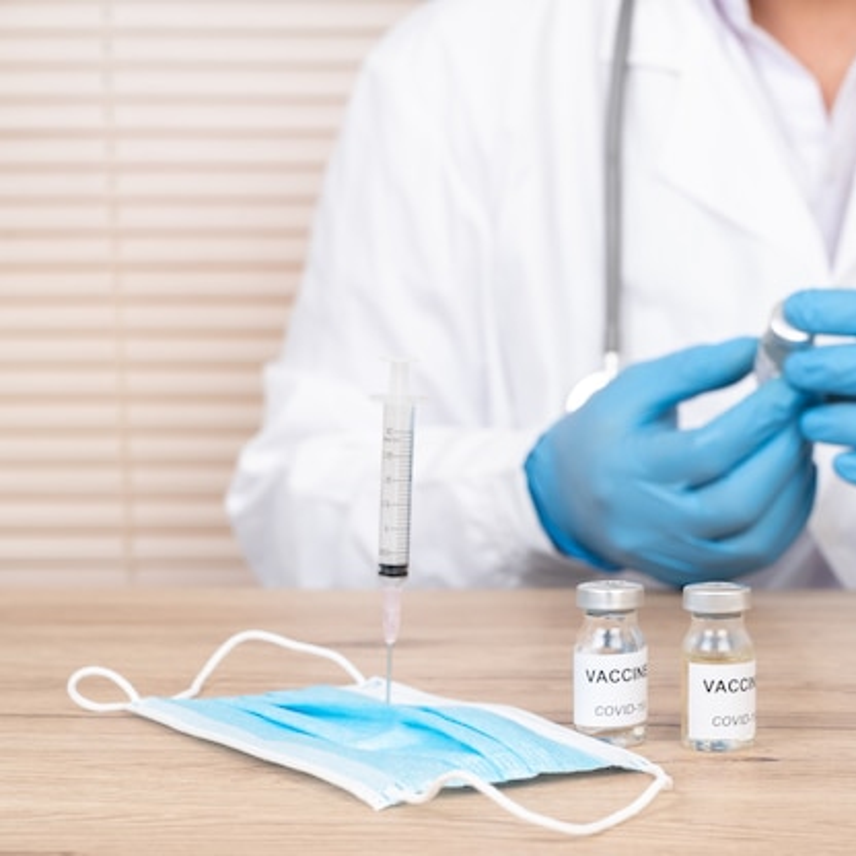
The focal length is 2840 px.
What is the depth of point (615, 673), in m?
0.905
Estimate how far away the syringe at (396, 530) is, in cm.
95.2
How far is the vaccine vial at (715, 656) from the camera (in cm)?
89.5
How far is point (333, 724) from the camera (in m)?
0.890
